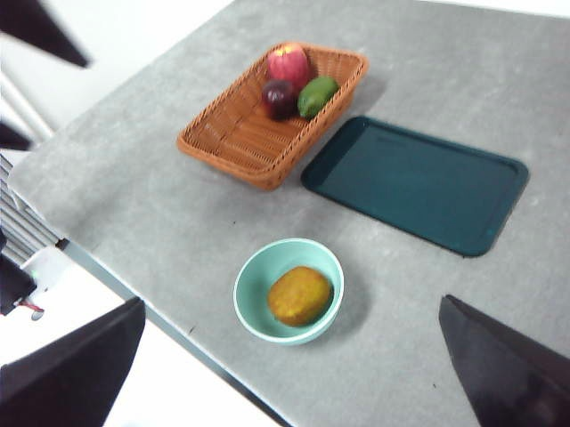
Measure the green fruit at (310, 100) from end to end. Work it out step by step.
Real size: about 7.3 cm
Edge pixels: (299, 113), (330, 77)
Size in the image = sqrt((330 - 299)^2 + (113 - 77)^2) = 48 px
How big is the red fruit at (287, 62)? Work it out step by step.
Real size: about 7.3 cm
Edge pixels: (270, 53), (309, 74)
Size in the image = sqrt((309 - 270)^2 + (74 - 53)^2) = 44 px
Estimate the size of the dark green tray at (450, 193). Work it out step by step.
Real size: about 26.6 cm
Edge pixels: (330, 140), (507, 215)
Size in the image = sqrt((507 - 330)^2 + (215 - 140)^2) = 192 px
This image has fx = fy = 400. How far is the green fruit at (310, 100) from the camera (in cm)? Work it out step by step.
Distance = focal length * real size / size in the image = 400 * 7.3 / 48 = 60.8 cm
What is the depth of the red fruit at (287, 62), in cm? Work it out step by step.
Distance = focal length * real size / size in the image = 400 * 7.3 / 44 = 66.4 cm
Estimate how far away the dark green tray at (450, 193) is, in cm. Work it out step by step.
Distance = focal length * real size / size in the image = 400 * 26.6 / 192 = 55.4 cm
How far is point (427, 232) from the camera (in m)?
0.490
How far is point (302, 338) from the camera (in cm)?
38.8
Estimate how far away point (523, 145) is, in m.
0.545
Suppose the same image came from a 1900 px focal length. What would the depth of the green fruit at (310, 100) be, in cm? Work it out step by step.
Distance = focal length * real size / size in the image = 1900 * 7.3 / 48 = 289.0 cm
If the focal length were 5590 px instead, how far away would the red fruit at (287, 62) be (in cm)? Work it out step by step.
Distance = focal length * real size / size in the image = 5590 * 7.3 / 44 = 927.4 cm
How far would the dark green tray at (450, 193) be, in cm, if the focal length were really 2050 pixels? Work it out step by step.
Distance = focal length * real size / size in the image = 2050 * 26.6 / 192 = 284.0 cm
